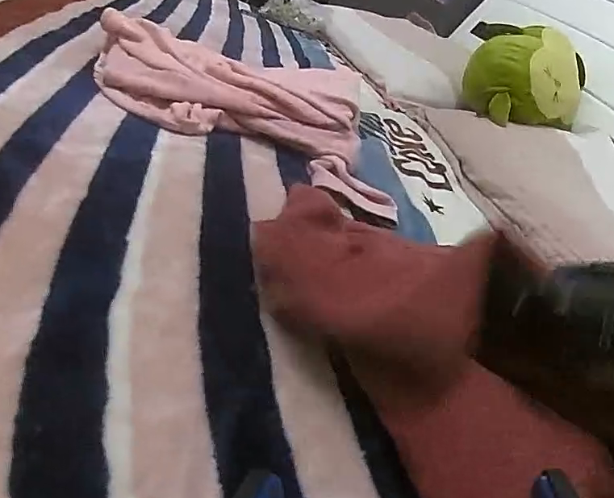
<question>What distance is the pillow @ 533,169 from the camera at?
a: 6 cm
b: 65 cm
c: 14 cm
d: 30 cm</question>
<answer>b</answer>
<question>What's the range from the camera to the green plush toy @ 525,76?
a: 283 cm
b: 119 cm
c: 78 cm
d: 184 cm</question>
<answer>c</answer>
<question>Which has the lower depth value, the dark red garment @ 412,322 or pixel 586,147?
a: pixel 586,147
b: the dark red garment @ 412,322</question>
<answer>b</answer>
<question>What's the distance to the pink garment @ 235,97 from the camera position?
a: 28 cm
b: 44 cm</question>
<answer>b</answer>
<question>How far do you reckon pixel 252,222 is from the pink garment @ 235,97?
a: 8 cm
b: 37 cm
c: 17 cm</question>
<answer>c</answer>
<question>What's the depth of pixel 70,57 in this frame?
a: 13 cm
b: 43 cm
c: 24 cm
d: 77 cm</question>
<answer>b</answer>
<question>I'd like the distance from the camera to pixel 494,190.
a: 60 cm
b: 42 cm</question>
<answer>a</answer>
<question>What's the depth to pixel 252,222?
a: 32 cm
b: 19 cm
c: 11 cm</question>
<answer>a</answer>
